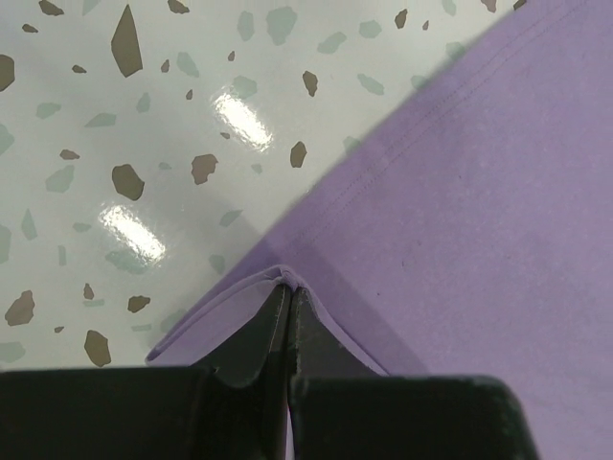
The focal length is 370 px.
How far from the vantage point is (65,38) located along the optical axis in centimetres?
17.8

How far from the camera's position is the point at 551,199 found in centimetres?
22.5

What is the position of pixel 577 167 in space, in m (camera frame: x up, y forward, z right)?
(0.040, 0.224, 0.160)

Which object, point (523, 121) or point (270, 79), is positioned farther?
point (523, 121)

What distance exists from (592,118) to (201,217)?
236 millimetres

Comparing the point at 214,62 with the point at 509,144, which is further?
the point at 509,144

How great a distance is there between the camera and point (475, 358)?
0.762 ft

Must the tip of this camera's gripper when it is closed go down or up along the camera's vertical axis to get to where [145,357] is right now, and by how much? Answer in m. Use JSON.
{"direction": "down", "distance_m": 0.044}

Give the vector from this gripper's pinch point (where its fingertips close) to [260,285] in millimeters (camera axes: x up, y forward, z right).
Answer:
(-4, 54, -20)

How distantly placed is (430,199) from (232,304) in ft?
0.414

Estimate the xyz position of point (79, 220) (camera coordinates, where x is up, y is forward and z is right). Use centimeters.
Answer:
(0.6, 19.0, -12.0)

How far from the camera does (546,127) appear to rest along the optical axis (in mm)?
218

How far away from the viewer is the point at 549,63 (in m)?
0.213

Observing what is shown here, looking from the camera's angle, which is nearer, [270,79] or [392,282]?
[270,79]

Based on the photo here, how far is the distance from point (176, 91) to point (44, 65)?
6.2 centimetres

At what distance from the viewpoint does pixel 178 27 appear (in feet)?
0.604

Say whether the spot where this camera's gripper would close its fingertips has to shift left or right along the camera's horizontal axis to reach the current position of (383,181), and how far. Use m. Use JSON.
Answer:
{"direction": "right", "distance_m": 0.048}

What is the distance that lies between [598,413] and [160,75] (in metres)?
0.343

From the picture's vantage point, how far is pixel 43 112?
0.181 meters

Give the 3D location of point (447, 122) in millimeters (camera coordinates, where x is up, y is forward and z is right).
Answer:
(62, 209, 76)

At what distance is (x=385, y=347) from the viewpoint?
22.3 centimetres

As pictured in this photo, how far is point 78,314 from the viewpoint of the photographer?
0.197 metres

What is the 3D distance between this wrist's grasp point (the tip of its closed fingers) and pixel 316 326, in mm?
48

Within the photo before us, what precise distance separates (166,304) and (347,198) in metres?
0.114

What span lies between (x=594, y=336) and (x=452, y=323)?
101mm
